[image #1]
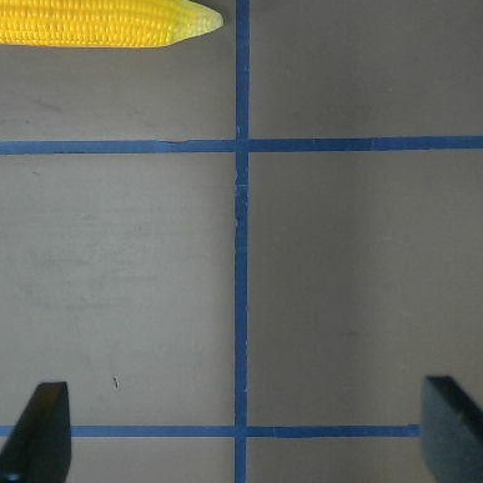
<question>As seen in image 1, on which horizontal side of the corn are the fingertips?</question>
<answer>right</answer>
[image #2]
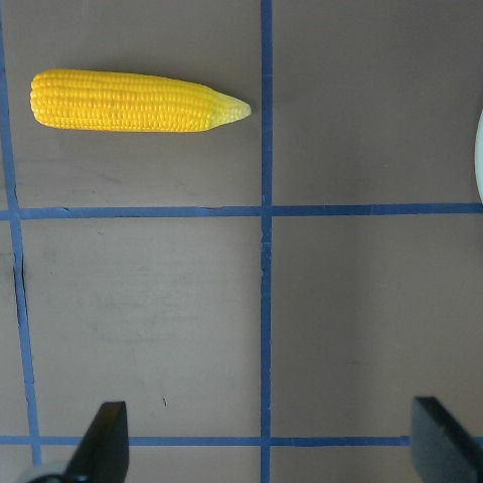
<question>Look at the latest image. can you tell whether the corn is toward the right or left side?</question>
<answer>left</answer>
